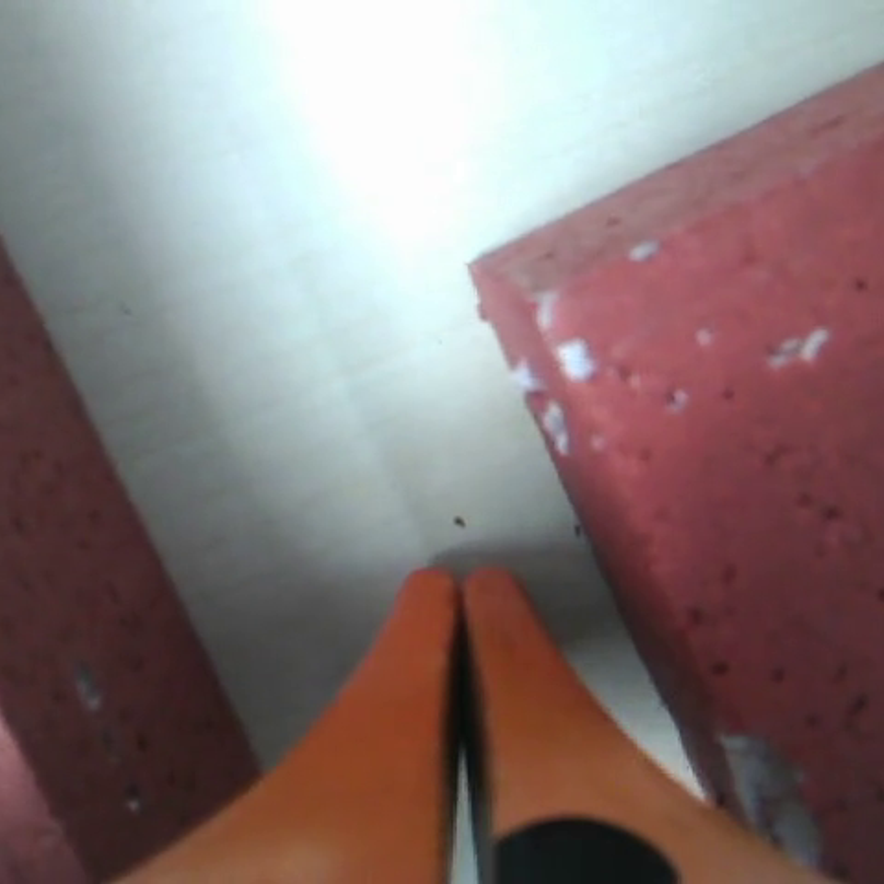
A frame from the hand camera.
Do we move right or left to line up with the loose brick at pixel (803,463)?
Confirmed: right.
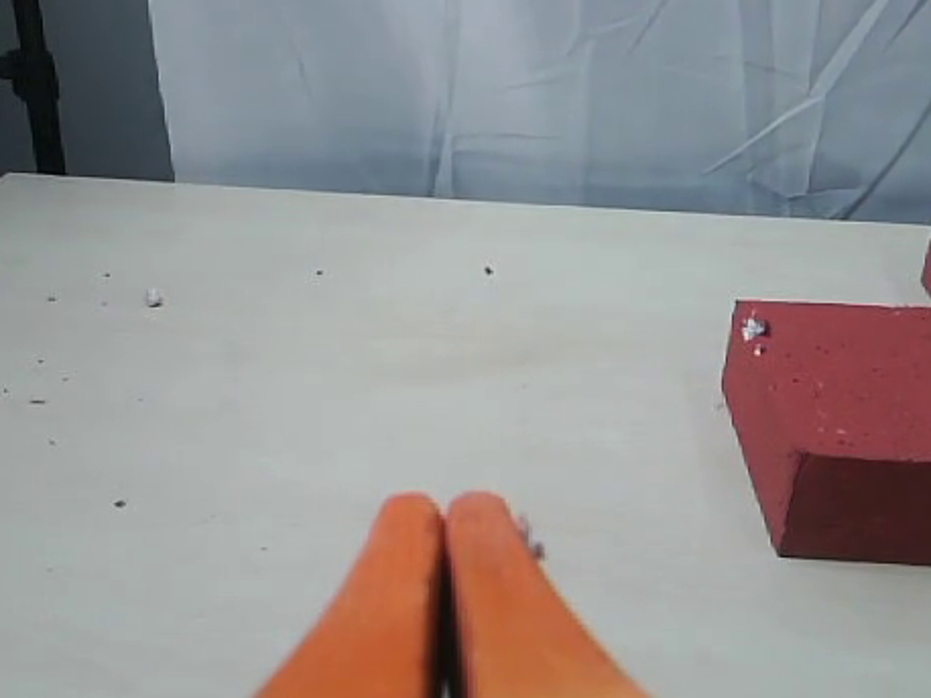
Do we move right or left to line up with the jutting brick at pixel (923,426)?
Confirmed: right.
